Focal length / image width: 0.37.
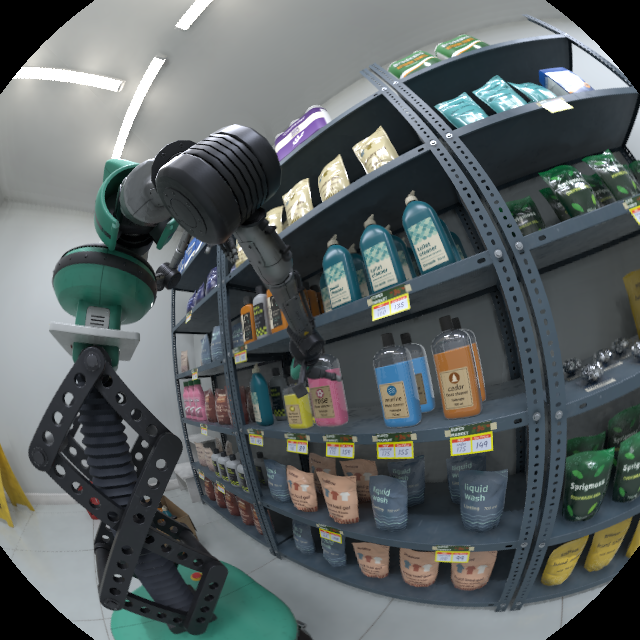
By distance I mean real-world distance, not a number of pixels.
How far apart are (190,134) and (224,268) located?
130.0 centimetres

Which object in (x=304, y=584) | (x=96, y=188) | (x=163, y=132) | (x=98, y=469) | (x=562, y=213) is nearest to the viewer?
(x=98, y=469)

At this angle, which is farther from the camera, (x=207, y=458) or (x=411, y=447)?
(x=207, y=458)

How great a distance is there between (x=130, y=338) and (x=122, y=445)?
0.23m

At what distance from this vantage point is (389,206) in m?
0.70

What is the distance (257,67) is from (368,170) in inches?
50.64

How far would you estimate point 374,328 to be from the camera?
900mm

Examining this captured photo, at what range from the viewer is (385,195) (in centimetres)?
64.6

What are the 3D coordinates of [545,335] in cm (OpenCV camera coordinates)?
(41.3, 2.8, 29.1)

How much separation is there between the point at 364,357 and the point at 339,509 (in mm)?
592

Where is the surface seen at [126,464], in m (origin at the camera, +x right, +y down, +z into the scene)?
(-0.388, 0.290, 0.295)

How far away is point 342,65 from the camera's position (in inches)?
35.48

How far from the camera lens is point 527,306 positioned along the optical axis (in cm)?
55.7

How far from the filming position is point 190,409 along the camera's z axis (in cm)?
134.4

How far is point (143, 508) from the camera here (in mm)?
237

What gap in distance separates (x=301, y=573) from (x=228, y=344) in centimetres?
110.6

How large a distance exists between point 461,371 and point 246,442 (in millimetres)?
828

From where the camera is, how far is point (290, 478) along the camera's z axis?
2.426 ft

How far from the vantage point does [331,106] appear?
116.6cm

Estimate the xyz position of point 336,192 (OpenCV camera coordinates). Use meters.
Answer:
(0.051, -0.396, 0.658)

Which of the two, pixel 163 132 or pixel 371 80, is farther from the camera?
pixel 163 132

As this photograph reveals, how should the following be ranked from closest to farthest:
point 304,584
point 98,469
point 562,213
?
point 98,469
point 562,213
point 304,584

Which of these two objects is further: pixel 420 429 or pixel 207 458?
pixel 207 458
